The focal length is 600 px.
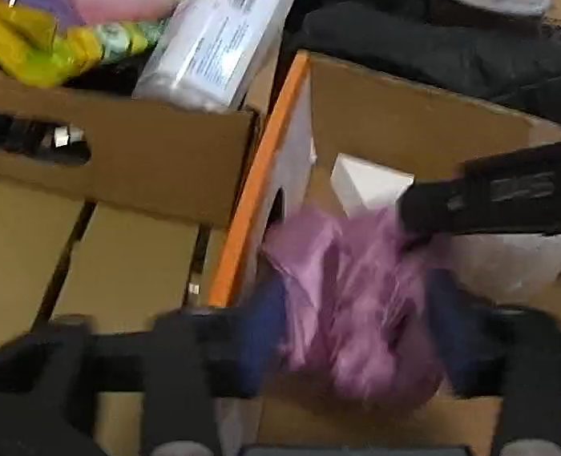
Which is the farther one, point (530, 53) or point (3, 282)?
point (530, 53)

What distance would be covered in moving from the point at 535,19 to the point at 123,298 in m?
0.301

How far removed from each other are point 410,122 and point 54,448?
0.278 metres

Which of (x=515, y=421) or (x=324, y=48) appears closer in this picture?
(x=515, y=421)

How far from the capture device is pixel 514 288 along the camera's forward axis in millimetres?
269

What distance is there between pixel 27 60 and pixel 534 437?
26.0 cm

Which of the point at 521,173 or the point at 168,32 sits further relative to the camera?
the point at 168,32

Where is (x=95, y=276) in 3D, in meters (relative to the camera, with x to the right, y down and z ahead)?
(-0.082, 0.023, 0.258)

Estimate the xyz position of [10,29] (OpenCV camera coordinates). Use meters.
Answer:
(-0.133, -0.089, 0.256)

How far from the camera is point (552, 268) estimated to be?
27.0 centimetres

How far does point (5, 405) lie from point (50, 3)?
0.803 ft

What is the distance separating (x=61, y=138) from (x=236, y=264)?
5.31 inches

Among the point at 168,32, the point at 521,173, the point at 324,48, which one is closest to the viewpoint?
the point at 521,173

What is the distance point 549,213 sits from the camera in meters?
0.124

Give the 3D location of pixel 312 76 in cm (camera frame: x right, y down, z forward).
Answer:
(1.6, -7.8, 30.3)

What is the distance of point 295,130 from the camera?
0.274 meters

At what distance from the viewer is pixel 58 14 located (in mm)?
262

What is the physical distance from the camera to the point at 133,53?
271mm

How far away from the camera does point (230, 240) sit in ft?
0.631

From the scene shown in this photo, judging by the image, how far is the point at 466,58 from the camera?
32.5 centimetres

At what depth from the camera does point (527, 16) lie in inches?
13.05

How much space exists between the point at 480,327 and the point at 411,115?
0.221 meters

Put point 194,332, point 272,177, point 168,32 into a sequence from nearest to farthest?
1. point 194,332
2. point 272,177
3. point 168,32
